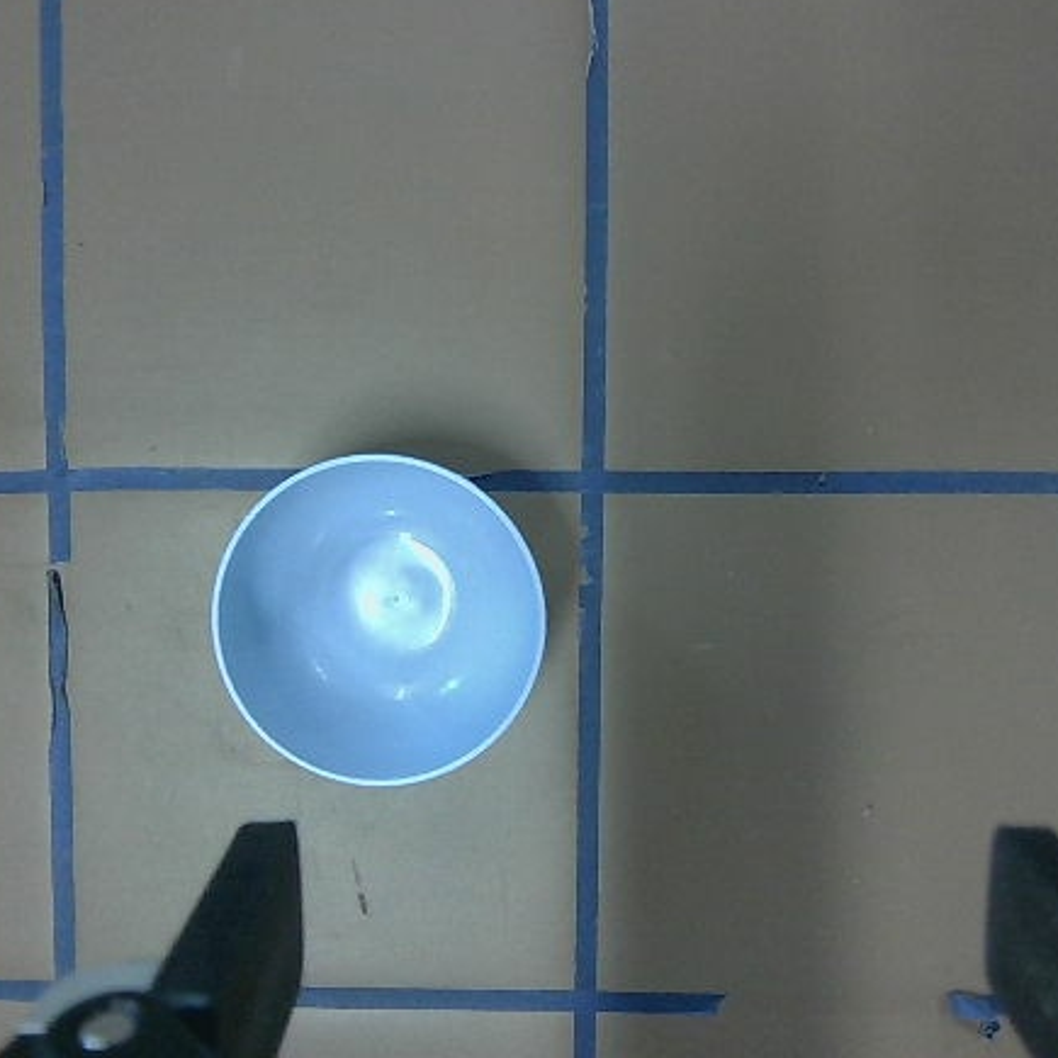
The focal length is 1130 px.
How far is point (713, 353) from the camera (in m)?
0.503
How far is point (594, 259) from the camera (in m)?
0.503
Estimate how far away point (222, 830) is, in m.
0.528
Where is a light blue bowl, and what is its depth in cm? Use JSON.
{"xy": [378, 594], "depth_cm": 51.2}
